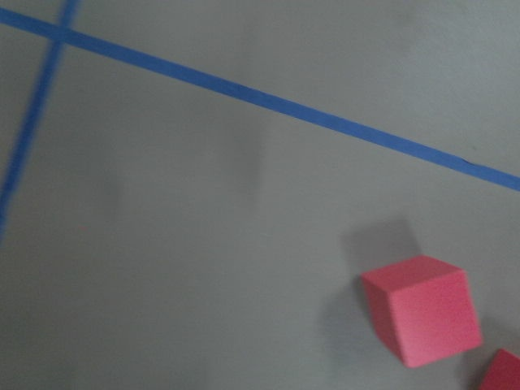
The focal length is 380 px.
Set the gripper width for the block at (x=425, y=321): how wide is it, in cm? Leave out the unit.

6.9

